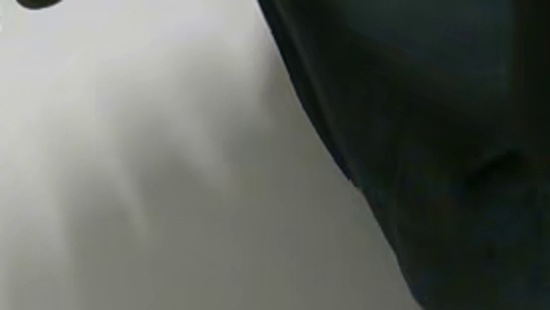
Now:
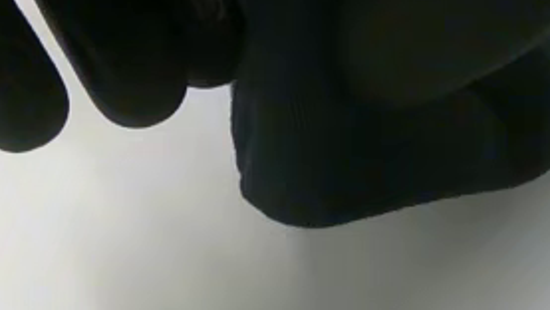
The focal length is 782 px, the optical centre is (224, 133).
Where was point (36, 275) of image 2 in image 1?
[155, 118]
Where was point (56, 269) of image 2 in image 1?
[184, 116]
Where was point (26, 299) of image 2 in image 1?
[137, 141]
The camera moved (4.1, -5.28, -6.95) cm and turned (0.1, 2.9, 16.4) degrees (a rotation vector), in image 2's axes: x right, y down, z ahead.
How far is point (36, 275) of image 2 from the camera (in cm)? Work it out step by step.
Match in image 1: (155, 118)
Lens distortion: small
Corrected for the turn = (155, 118) rotated by (-0.1, -2.9, -16.4) degrees = (114, 145)
Shift in y = 145 - 275 = -130 px
Pixels from centre = 145 - 133 = 12 px
Depth = (focal length * move down - pixels from centre * move ahead) / shift = (782 * (-5.28) - 12 * (-6.95)) / (-130) = (-4128.96 - (-83.4)) / (-130) = -4045.56 / (-130) = 31.1 cm
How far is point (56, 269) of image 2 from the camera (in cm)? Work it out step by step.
Match in image 1: (184, 116)
Lens distortion: small
Corrected for the turn = (184, 116) rotated by (-0.1, -2.9, -16.4) degrees = (142, 135)
Shift in y = 135 - 269 = -134 px
Pixels from centre = 135 - 133 = 2 px
Depth = (focal length * move down - pixels from centre * move ahead) / shift = (782 * (-5.28) - 2 * (-6.95)) / (-134) = (-4128.96 - (-13.9)) / (-134) = -4115.06 / (-134) = 30.7 cm
